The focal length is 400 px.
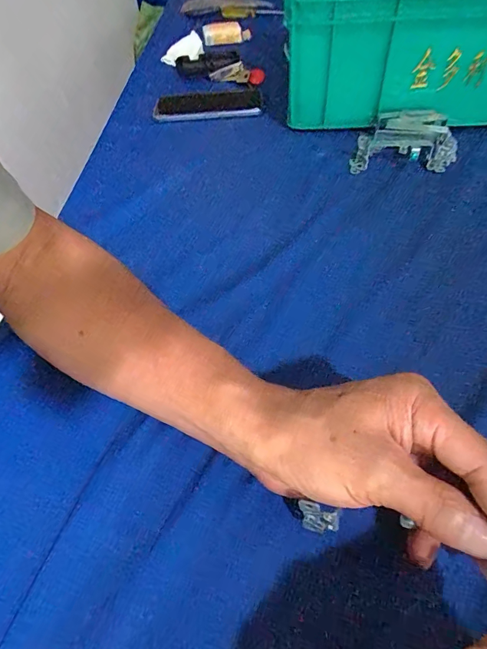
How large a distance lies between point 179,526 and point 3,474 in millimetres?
133

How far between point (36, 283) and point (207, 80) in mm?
605

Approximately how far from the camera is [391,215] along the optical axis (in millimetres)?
519

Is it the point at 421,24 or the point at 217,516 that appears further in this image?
the point at 421,24

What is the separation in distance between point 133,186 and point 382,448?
81.5 cm

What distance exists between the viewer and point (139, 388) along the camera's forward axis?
0.252 m

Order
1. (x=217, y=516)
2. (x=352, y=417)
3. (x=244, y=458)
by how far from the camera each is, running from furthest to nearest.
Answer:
(x=217, y=516), (x=244, y=458), (x=352, y=417)

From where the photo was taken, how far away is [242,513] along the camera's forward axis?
248 millimetres

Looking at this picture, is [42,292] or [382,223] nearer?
[42,292]

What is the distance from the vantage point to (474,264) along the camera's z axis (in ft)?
1.743

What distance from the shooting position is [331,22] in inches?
17.54

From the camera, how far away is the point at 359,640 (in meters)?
0.210

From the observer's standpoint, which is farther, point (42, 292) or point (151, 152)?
point (151, 152)

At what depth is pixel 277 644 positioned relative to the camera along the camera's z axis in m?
0.219

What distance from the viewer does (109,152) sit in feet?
2.775

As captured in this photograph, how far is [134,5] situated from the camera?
139.4cm

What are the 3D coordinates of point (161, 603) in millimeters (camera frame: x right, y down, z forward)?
(-49, 167, 237)

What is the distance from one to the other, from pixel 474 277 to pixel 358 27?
337 mm

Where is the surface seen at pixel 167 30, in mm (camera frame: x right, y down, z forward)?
(-201, -779, 1054)

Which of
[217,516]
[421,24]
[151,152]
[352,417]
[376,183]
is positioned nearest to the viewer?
[352,417]

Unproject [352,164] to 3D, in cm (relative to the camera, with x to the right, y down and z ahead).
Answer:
(13.4, -19.7, 48.8)

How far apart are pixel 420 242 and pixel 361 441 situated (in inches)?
16.68

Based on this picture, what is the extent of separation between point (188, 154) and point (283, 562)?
2.191ft
